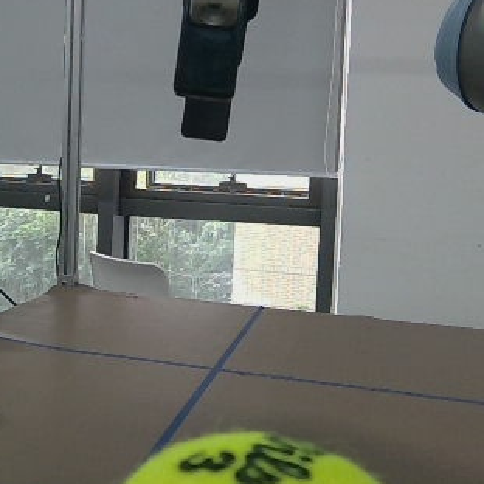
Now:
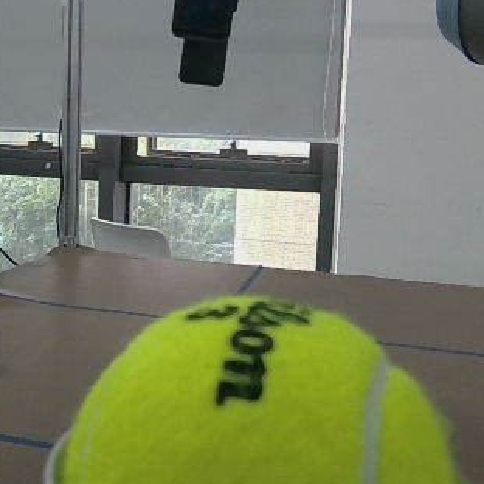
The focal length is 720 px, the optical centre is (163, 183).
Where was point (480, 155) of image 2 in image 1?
[479, 192]
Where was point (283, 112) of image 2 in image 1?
[282, 147]
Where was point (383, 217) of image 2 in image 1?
[383, 253]
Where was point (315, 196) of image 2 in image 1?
[315, 229]
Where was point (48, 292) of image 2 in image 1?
[47, 334]
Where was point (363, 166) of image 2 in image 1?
[363, 202]
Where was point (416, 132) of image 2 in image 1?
[415, 168]
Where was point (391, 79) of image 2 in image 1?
[390, 115]
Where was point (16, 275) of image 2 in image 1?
[14, 316]
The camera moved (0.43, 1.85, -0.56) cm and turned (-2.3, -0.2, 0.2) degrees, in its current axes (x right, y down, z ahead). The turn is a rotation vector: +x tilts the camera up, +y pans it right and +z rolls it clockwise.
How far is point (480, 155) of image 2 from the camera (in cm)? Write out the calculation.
Same point in image 1: (479, 192)
Lens distortion: small
Without the rotation = (479, 192) rotated by (2.3, 0.2, -0.2) degrees = (482, 162)
Parallax in y = 162 - 155 = 7 px, too small to triangulate
Depth ≈ 231.6 cm
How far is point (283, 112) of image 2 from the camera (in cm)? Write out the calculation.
Same point in image 1: (282, 147)
Lens distortion: small
Without the rotation = (282, 147) rotated by (2.3, 0.2, -0.2) degrees = (285, 118)
Parallax in y = 118 - 112 = 6 px, too small to triangulate
Depth ≈ 252.2 cm
